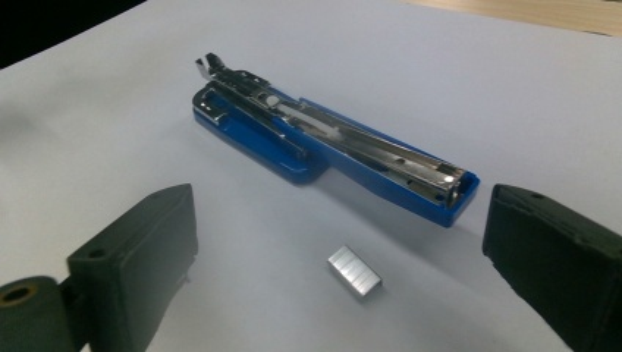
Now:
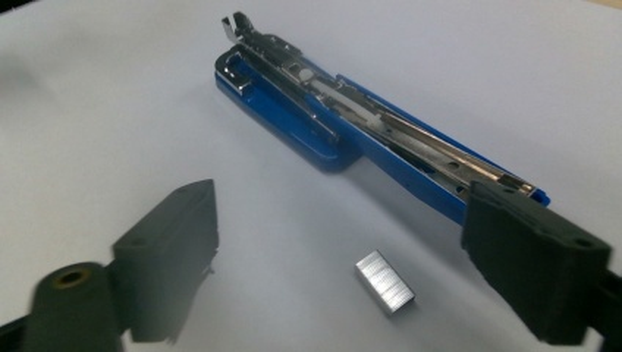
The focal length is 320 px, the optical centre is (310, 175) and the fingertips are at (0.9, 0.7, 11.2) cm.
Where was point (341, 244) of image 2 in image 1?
[313, 244]
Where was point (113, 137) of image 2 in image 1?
[103, 173]
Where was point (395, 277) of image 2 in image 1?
[363, 266]
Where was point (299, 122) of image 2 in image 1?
[271, 143]
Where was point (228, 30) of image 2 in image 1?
[202, 69]
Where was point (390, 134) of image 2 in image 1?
[347, 142]
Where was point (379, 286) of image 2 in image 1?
[349, 275]
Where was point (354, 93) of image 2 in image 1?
[315, 112]
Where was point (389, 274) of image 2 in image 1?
[357, 264]
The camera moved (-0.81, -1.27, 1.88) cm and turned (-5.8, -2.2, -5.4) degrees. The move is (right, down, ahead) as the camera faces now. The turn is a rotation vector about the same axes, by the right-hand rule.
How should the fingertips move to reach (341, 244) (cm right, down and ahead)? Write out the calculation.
In image 1: (313, 244)
Lens distortion: small
Without the rotation = (313, 244) rotated by (5.8, 2.2, 5.4) degrees = (320, 211)
Shift in y = 211 - 244 = -33 px
Pixels from centre = 211 - 175 = 36 px
Depth = (focal length * move down - pixels from centre * move ahead) / shift = (320 * (-1.27) - 36 * 1.88) / (-33) = (-406.4 - 67.68) / (-33) = -474.08 / (-33) = 14.4 cm
Right of the camera = (x - centre x) * depth / focal length = (341 - 310) * 14.4 / 320 = 1.4 cm
Down from the camera = (y - centre y) * depth / focal length = (244 - 175) * 14.4 / 320 = 3.1 cm
From the fingertips = (right, down, depth) - fingertips = (1.4, 3.1, 14.4) - (0.9, 0.7, 11.2) = (0.5, 2.4, 3.2) cm
Would the fingertips close on that exact spot? no
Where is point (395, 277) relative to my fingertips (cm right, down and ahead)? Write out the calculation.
In image 1: (363, 266)
Lens distortion: small
Without the rotation = (363, 266) rotated by (5.8, 2.2, 5.4) degrees = (367, 237)
Shift in y = 237 - 277 = -40 px
Pixels from centre = 237 - 175 = 62 px
Depth = (focal length * move down - pixels from centre * move ahead) / shift = (320 * (-1.27) - 62 * 1.88) / (-40) = (-406.4 - 116.56) / (-40) = -522.96 / (-40) = 13.1 cm
Right of the camera = (x - centre x) * depth / focal length = (395 - 310) * 13.1 / 320 = 3.5 cm
Down from the camera = (y - centre y) * depth / focal length = (277 - 175) * 13.1 / 320 = 4.2 cm
From the fingertips = (right, down, depth) - fingertips = (3.5, 4.2, 13.1) - (0.9, 0.7, 11.2) = (2.6, 3.5, 1.9) cm
Would the fingertips close on that exact spot? no
